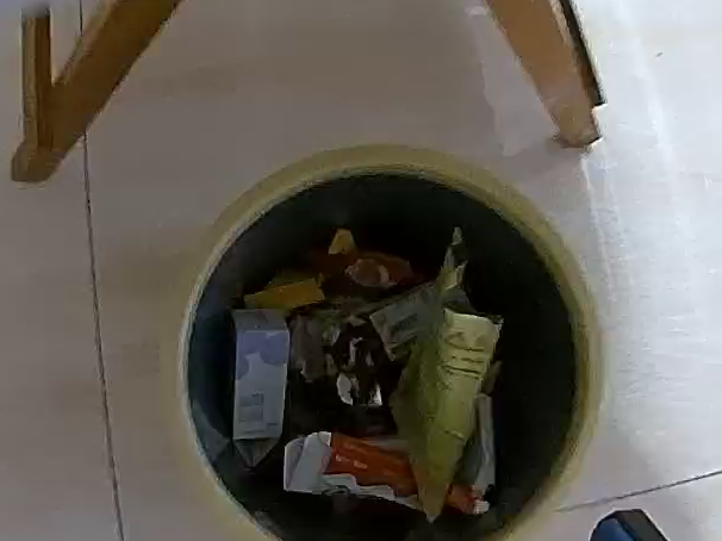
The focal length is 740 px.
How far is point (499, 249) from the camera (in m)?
0.42
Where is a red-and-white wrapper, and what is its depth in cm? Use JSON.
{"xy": [355, 464], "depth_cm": 46.6}
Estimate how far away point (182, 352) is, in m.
0.37
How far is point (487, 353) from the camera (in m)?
0.39
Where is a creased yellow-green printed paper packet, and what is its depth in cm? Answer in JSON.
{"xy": [448, 380], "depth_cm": 40.3}
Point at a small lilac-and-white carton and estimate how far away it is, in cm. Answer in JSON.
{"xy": [260, 371], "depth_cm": 47.8}
